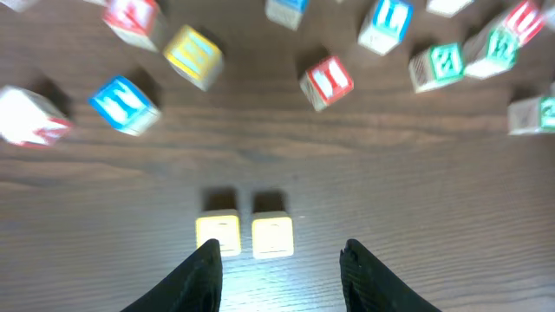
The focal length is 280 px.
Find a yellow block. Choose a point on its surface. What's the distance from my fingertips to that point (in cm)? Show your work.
Where the fingertips would meet: pixel (276, 256), depth ≈ 9.5 cm
Yellow block: pixel (218, 224), depth ≈ 21.2 cm
Ahead = object depth − fingertip depth = 21.2 − 9.5 = 11.7 cm
Right of the fingertips ≈ -4.4 cm
Down from the fingertips ≈ 1.7 cm
Total distance = √(ahead² + right² + down²) = √(11.7² + (-4.4)² + 1.7²) = 12.6 cm
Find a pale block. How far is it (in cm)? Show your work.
Location: (35, 124)
Edge pixels: (26, 146), (39, 96)
Apparent span = √((39 − 26)² + (146 − 96)²) = 52 px
Actual span ≈ 3.8 cm
Depth = focal length × actual span ÷ apparent span = 280 × 3.8 ÷ 52 = 20.5 cm
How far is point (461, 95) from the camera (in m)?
0.277
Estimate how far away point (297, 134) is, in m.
0.253
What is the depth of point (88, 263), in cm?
22.6
